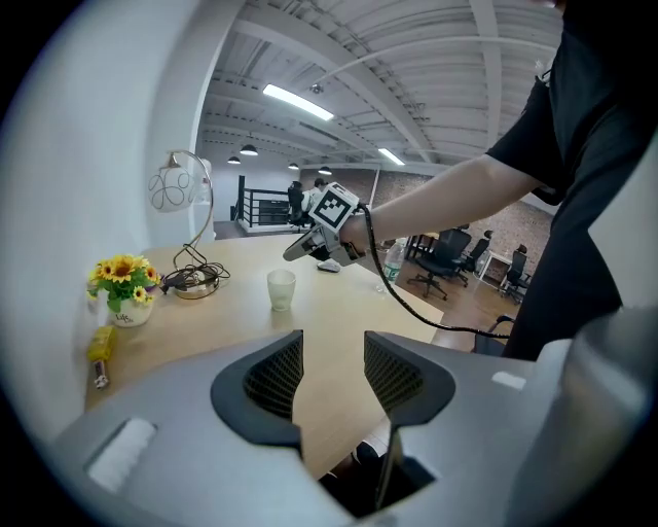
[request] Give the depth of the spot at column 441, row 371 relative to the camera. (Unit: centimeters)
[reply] 4.5 centimeters
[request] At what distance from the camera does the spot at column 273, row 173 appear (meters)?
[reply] 5.235 meters
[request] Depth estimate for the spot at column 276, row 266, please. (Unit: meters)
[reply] 0.641 meters
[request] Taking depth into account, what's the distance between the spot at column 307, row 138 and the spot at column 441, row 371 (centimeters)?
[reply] 594.7 centimeters
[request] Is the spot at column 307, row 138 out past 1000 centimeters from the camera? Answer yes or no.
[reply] no
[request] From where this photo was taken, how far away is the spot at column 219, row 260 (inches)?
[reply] 22.9 inches
